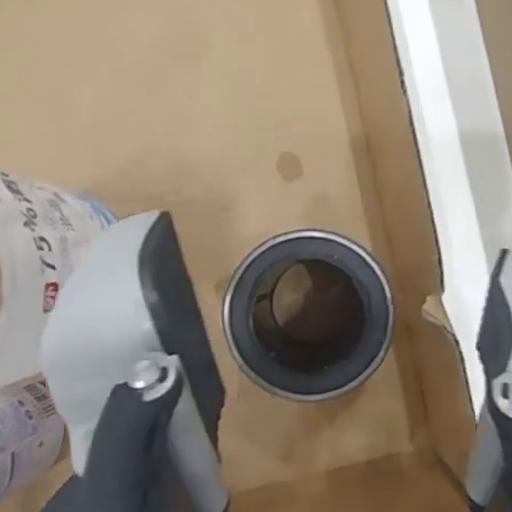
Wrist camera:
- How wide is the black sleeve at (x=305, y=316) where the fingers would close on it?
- 0.050 m
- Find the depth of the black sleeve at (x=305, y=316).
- 0.230 m
